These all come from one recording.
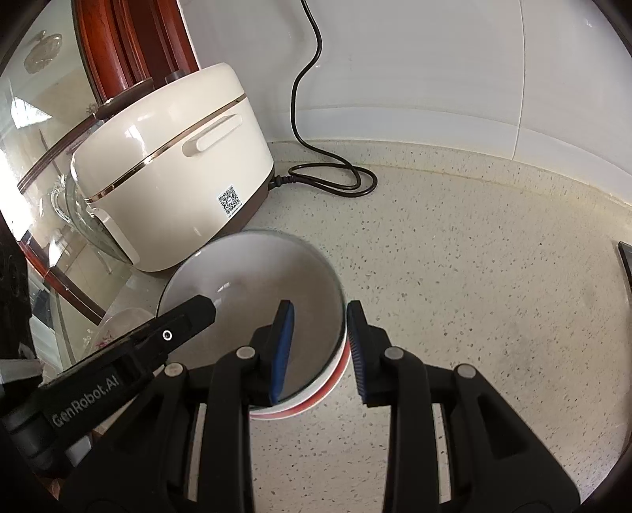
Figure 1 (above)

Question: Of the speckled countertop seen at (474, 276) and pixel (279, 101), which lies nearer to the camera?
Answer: The speckled countertop seen at (474, 276)

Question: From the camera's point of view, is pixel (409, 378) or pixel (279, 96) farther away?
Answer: Pixel (279, 96)

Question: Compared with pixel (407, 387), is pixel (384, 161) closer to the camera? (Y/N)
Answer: N

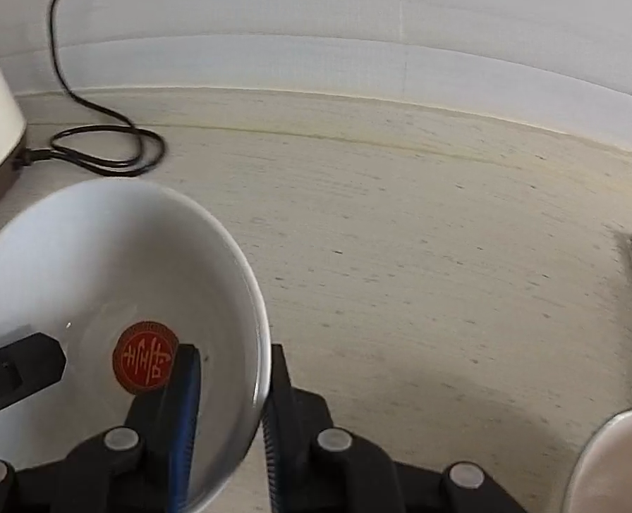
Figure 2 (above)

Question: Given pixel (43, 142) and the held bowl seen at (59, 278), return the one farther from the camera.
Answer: Pixel (43, 142)

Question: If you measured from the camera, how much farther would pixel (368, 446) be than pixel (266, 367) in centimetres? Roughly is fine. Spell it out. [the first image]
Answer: Six centimetres

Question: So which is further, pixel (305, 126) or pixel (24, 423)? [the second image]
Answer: Pixel (305, 126)

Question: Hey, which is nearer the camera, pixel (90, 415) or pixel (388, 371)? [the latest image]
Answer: Pixel (90, 415)

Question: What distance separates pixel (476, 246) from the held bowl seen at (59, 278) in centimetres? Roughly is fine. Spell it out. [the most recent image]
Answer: Twenty-seven centimetres

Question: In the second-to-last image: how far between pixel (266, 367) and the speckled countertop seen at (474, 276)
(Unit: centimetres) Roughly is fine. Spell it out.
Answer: Twenty-two centimetres

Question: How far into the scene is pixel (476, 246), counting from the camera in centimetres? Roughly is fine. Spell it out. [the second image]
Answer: Thirty centimetres

